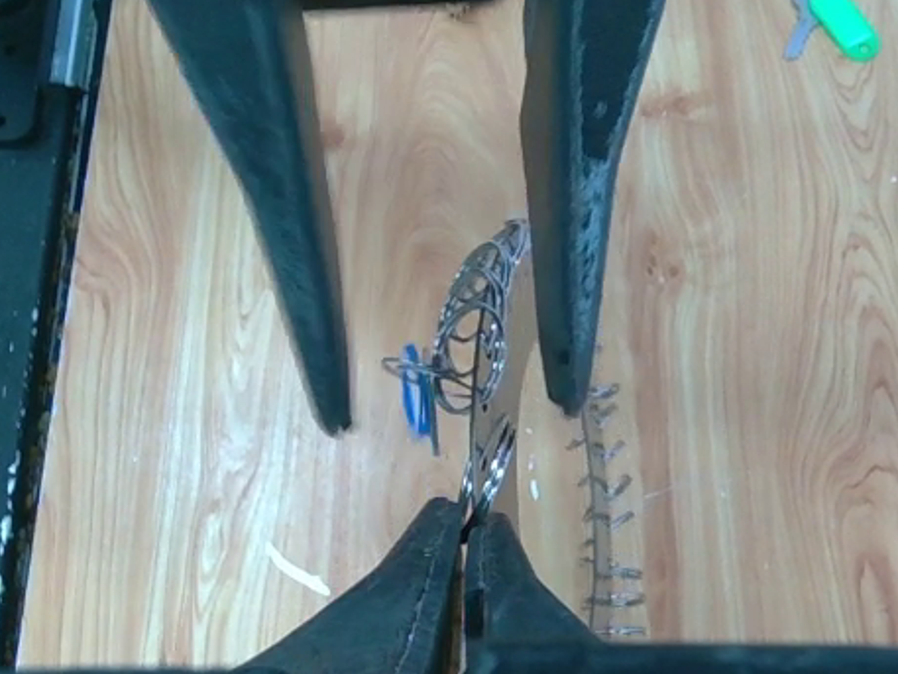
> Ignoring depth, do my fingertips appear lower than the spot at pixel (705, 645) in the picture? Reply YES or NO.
NO
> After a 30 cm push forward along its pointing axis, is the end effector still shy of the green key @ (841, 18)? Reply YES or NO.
YES
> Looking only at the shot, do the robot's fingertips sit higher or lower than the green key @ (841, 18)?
lower
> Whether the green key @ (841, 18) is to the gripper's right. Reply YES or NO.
YES
